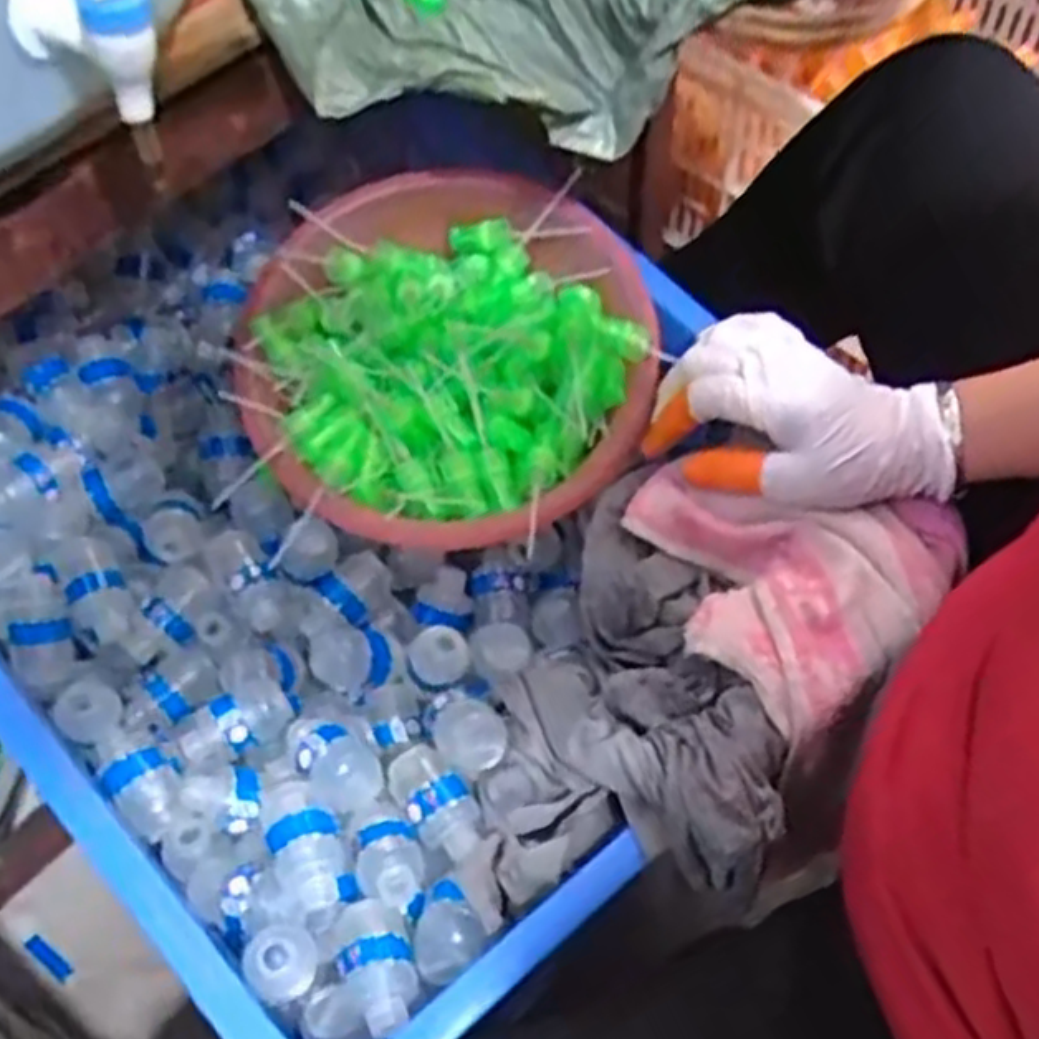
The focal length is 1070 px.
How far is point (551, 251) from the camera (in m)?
0.57
